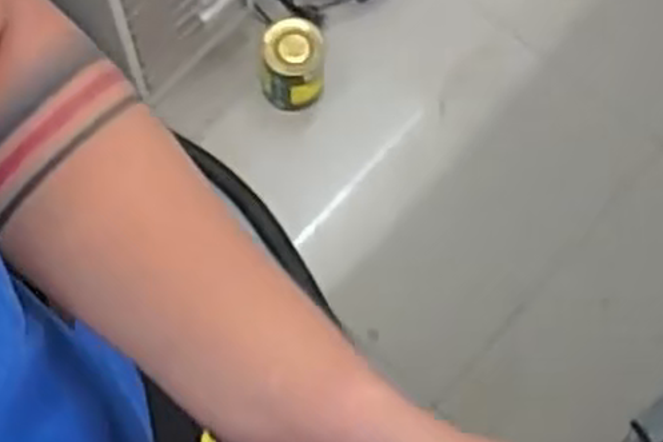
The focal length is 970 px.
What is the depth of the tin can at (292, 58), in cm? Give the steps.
Endpoints: (292, 16), (292, 111)
True span: about 16.0 cm
Apparent span = 111 - 16 = 95 px
Distance from the camera = focal length * true span / apparent span = 970 * 16.0 / 95 = 163.4 cm
